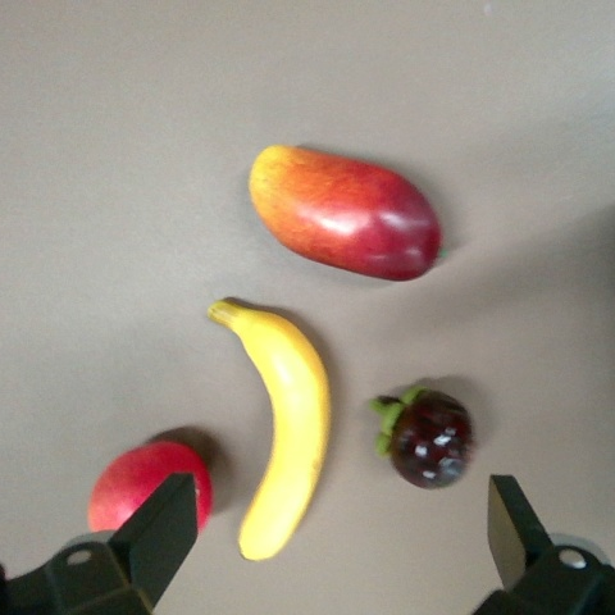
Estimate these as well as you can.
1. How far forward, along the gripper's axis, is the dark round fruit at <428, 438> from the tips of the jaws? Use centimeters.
13.8 cm
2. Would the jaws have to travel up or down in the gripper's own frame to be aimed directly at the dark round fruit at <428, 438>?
down
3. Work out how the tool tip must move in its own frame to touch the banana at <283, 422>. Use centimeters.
4.8 cm left, 2.3 cm down and 15.9 cm forward
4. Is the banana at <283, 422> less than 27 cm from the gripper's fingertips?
yes
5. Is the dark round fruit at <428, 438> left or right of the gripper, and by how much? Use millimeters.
44 mm right
